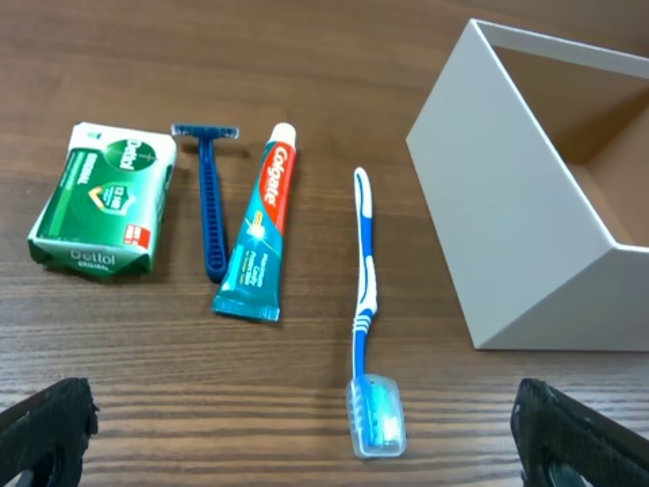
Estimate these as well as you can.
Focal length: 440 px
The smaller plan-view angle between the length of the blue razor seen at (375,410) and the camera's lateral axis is 88 degrees.
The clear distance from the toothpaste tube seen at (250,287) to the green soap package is 3 centimetres.
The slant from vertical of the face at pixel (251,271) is 82 degrees.
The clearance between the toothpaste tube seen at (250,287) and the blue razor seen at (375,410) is 4 centimetres.
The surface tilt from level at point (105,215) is 6 degrees.
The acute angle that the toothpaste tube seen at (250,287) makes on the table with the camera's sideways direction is 89 degrees.
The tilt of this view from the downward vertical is 40 degrees.
